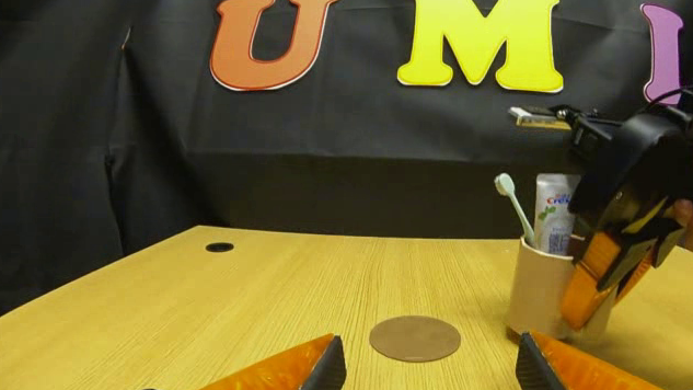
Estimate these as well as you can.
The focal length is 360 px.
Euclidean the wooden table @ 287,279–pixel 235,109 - 41.9 cm.
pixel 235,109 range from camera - 68.3 cm.
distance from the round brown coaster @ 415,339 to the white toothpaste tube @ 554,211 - 19.2 cm.
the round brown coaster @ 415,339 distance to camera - 31.3 cm.
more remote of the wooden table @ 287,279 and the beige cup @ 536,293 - The wooden table.
